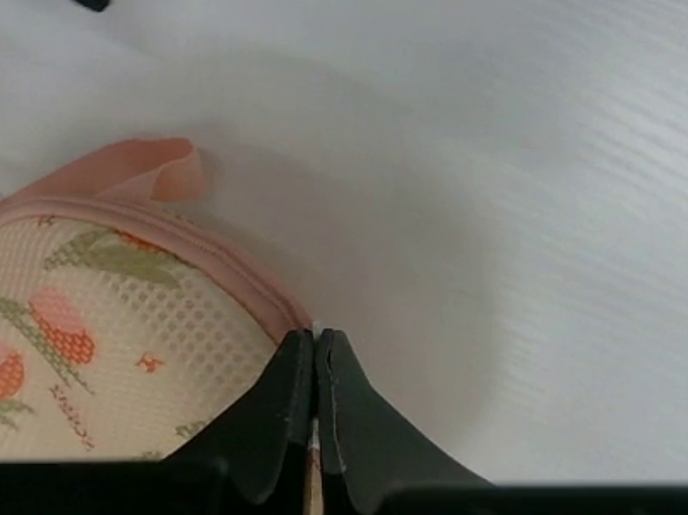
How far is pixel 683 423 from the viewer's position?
0.22 meters

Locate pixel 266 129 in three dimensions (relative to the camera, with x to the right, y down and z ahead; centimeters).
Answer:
(-2.6, -4.2, 21.9)

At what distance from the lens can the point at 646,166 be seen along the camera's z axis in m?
0.19

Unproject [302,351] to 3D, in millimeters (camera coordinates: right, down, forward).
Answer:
(-8, 18, 126)

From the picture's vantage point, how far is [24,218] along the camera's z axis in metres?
0.18

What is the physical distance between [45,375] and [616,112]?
17.5 centimetres

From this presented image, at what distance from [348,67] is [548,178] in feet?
0.23

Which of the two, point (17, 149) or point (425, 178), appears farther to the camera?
point (17, 149)

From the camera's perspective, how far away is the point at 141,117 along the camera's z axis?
22.9 cm

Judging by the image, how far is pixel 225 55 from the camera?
0.703 ft

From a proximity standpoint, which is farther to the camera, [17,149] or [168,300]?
[17,149]

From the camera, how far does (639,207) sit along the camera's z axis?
0.651ft

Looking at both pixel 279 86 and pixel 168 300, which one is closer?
pixel 168 300

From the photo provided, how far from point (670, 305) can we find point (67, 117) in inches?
8.29

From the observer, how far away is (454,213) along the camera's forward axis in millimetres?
213

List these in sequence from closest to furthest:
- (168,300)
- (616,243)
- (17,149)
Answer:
(168,300) → (616,243) → (17,149)

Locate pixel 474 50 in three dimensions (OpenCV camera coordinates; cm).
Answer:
(3.8, -6.0, 19.5)

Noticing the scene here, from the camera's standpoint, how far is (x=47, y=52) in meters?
0.23

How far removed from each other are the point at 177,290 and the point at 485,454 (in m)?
0.13

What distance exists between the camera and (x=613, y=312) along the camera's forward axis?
210 mm

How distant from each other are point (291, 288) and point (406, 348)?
0.147 feet

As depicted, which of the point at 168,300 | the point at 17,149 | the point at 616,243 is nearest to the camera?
the point at 168,300
